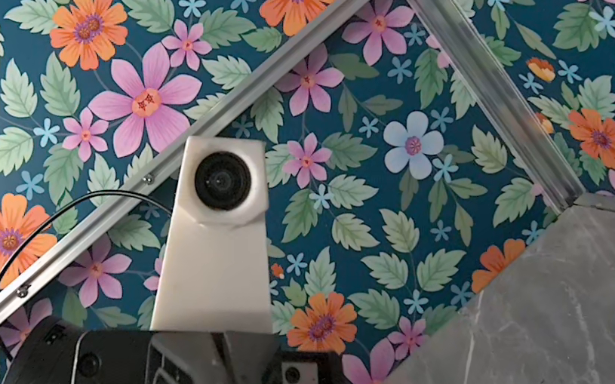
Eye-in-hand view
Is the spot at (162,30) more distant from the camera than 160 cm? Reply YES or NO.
NO.
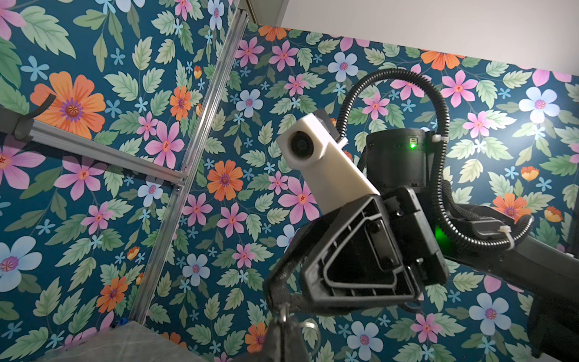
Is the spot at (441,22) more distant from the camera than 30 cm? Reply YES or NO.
YES.
